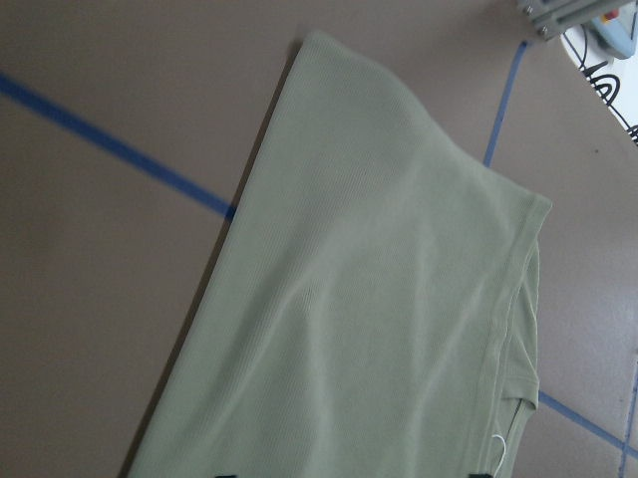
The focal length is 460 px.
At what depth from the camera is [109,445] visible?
248 mm

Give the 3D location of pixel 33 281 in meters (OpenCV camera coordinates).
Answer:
(-0.145, 0.020, 0.234)

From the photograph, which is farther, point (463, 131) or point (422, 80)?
point (463, 131)

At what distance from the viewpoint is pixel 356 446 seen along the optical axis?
13.40 inches

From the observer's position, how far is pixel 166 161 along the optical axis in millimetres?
277

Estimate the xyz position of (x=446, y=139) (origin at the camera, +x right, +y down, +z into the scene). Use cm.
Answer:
(11.5, -9.2, 42.0)

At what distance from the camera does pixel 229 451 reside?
285mm

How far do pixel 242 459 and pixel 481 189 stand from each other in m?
0.317

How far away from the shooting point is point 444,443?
1.280ft

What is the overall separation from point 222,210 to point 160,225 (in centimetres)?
4.0

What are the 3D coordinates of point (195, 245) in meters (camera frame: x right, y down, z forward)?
(-0.075, 0.002, 0.282)

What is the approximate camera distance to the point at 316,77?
343 mm

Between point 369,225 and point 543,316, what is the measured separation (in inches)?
10.05

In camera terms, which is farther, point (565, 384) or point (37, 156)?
point (565, 384)

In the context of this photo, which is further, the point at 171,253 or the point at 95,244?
the point at 171,253

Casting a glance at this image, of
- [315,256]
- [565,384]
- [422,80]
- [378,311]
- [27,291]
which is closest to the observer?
[27,291]

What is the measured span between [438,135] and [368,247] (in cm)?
13.3

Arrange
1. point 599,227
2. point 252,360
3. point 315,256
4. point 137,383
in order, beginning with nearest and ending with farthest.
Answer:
point 137,383 → point 252,360 → point 315,256 → point 599,227

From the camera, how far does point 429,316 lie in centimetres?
39.0

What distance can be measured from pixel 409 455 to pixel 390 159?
23.8 centimetres

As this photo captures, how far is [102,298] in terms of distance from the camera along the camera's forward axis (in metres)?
0.251

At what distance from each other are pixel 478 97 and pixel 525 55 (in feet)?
0.352

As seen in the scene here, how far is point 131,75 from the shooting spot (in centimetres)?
26.9
